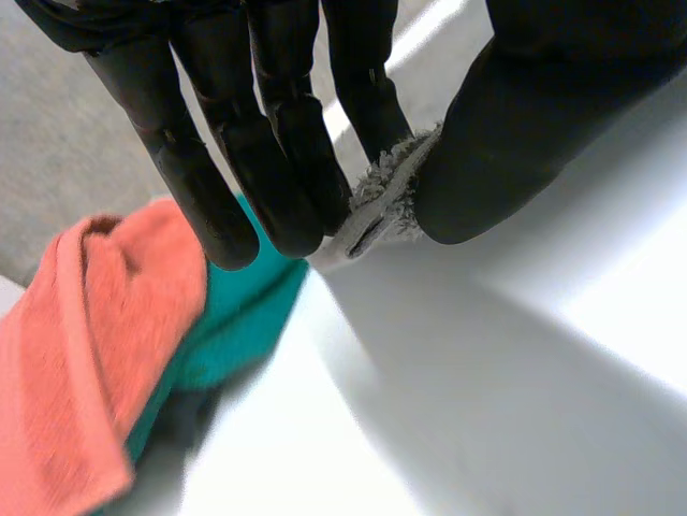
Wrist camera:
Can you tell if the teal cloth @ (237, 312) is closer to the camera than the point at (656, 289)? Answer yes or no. No
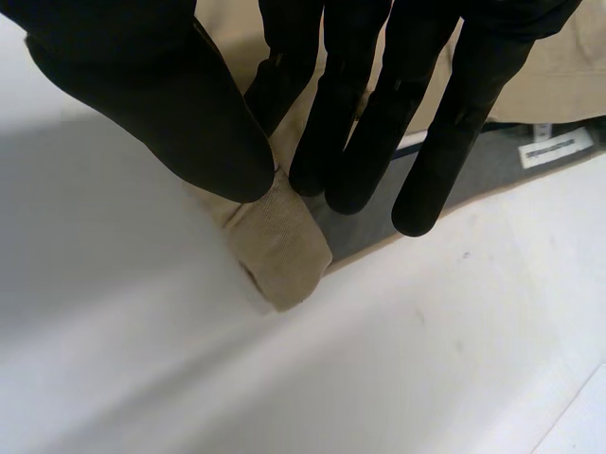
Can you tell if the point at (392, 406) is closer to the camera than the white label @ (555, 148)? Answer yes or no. Yes
